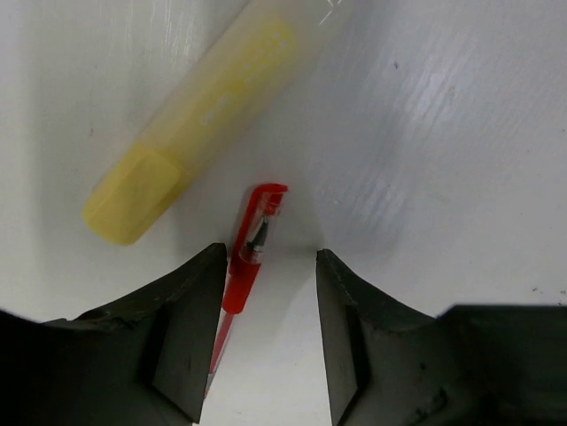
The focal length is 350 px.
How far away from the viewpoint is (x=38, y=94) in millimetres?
120

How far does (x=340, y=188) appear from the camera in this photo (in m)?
0.14

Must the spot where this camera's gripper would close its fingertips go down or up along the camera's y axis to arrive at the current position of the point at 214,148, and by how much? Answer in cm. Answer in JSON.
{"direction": "up", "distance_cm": 4.1}

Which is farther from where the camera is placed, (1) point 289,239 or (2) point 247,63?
(1) point 289,239

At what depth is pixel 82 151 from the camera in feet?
0.43

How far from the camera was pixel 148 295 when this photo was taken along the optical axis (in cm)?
9.1

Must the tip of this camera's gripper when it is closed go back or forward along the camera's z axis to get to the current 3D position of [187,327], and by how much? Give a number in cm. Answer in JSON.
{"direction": "back", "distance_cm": 5.4}

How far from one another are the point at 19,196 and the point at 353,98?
0.447ft

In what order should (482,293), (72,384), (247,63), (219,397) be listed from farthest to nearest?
(219,397) → (482,293) → (247,63) → (72,384)

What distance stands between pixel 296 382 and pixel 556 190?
0.16 m

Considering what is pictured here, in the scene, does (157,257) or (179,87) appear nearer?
(179,87)

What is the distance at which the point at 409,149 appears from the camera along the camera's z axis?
13.4 centimetres

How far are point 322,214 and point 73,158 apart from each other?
10.0cm

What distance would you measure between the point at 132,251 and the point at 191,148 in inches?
2.43

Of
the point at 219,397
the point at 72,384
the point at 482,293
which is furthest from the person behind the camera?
the point at 219,397

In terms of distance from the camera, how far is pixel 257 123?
0.418 ft

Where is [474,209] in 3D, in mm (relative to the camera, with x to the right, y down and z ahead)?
(82, -3, 149)

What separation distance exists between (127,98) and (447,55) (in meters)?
0.11

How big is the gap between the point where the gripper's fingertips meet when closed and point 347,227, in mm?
36

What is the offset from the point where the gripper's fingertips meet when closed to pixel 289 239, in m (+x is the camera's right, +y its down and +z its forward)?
(0.009, -0.007, 0.004)

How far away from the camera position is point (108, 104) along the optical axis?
122 millimetres

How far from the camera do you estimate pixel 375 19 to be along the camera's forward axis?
0.11 meters

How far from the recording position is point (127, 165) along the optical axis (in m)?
0.12

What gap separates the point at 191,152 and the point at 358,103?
0.06 metres

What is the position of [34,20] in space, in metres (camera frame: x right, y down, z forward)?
(-0.079, -0.062, 0.109)

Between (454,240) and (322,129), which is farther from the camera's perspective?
(454,240)

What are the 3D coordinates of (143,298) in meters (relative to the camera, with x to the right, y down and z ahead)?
(-0.036, 0.021, 0.089)
